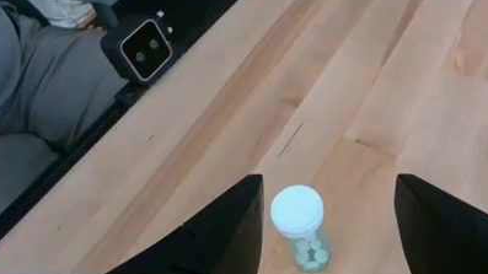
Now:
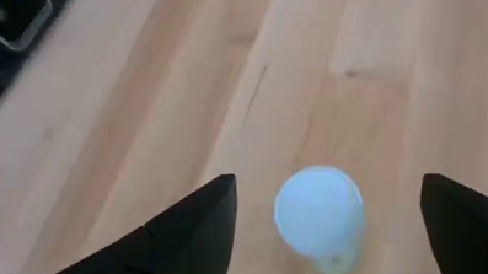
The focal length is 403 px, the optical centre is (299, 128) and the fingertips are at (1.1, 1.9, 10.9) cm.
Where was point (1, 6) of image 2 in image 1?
[144, 53]
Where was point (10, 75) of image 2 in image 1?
[136, 97]
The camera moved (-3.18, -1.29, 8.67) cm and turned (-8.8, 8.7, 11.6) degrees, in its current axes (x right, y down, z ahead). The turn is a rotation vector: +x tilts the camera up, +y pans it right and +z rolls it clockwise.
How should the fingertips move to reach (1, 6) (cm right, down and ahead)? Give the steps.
In image 1: (144, 53)
Lens distortion: small
Corrected for the turn = (144, 53) rotated by (8.8, -8.7, -11.6) degrees = (41, 22)
Disparity in x = 41 - 1 = 40 px
Pixels from centre = 41 - 299 = -258 px
Depth = (focal length · move right - pixels from centre · move ahead) / disparity = (403 · (-3.18) - (-258) · 8.67) / 40 = (-1281.54 - (-2236.86)) / 40 = 955.32 / 40 = 23.9 cm
Right of the camera ≈ -17.9 cm
Down from the camera ≈ -7.4 cm
Offset = (right, down, depth) - fingertips = (-17.9, -7.4, 23.9) - (1.1, 1.9, 10.9) = (-19.0, -9.3, 13.0) cm
Between the fingers? no
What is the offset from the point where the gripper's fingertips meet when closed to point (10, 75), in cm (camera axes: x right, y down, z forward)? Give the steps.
In image 1: (136, 97)
Lens distortion: small
Corrected for the turn = (136, 97) rotated by (8.8, -8.7, -11.6) degrees = (46, 73)
Disparity in x = 46 - 10 = 36 px
Pixels from centre = 46 - 299 = -253 px
Depth = (focal length · move right - pixels from centre · move ahead) / disparity = (403 · (-3.18) - (-253) · 8.67) / 36 = (-1281.54 - (-2193.51)) / 36 = 911.97 / 36 = 25.3 cm
Right of the camera ≈ -18.4 cm
Down from the camera ≈ -3.4 cm
Offset = (right, down, depth) - fingertips = (-18.4, -3.4, 25.3) - (1.1, 1.9, 10.9) = (-19.5, -5.3, 14.4) cm
Between the fingers? no
